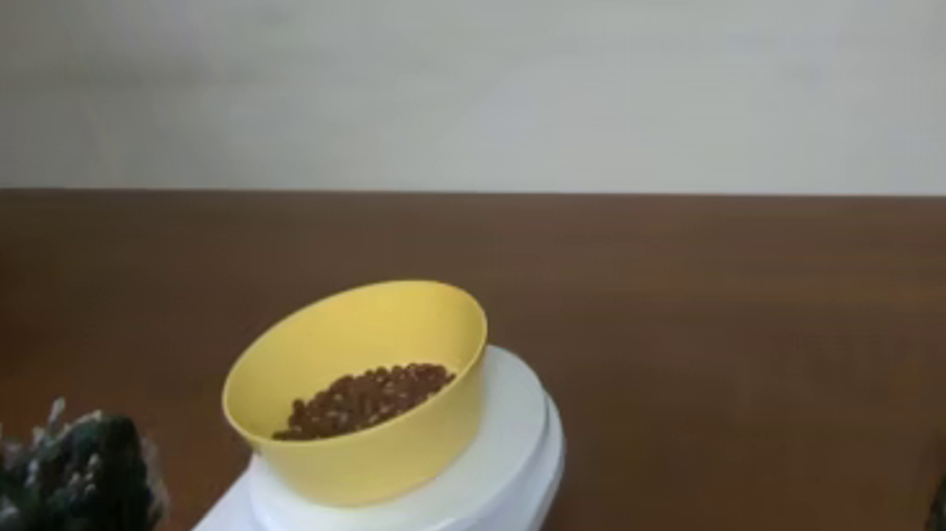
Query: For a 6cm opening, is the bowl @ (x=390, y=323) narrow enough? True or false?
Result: false
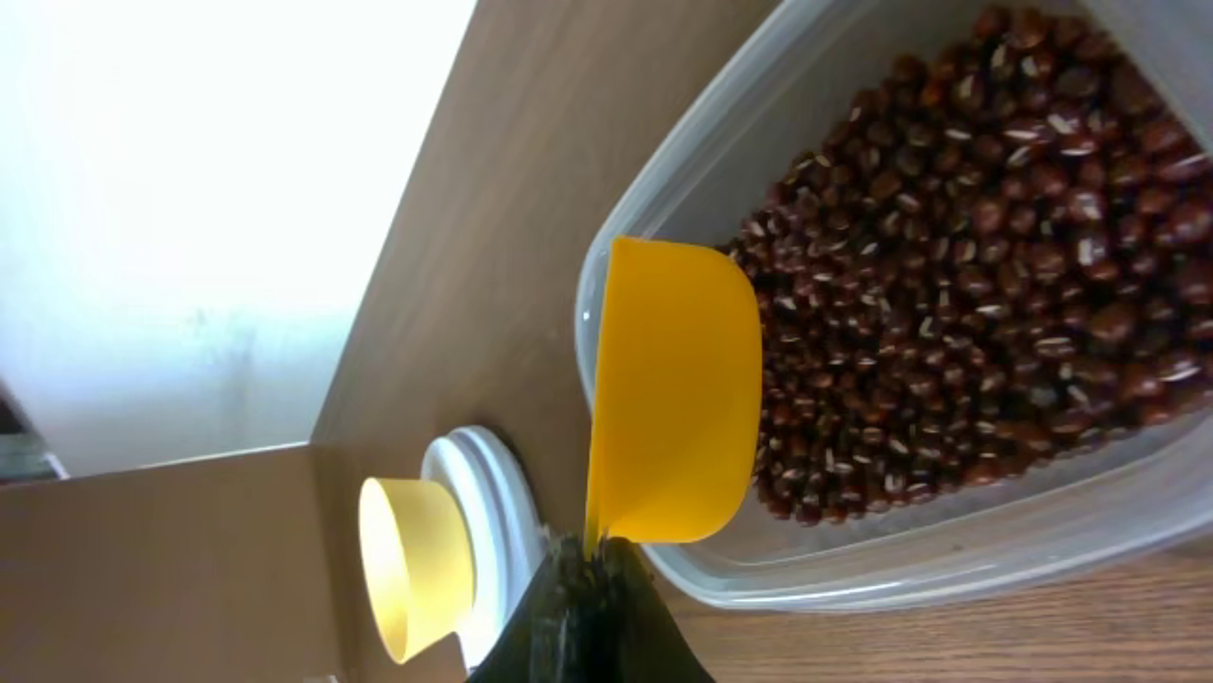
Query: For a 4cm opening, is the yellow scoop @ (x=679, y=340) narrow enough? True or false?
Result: true
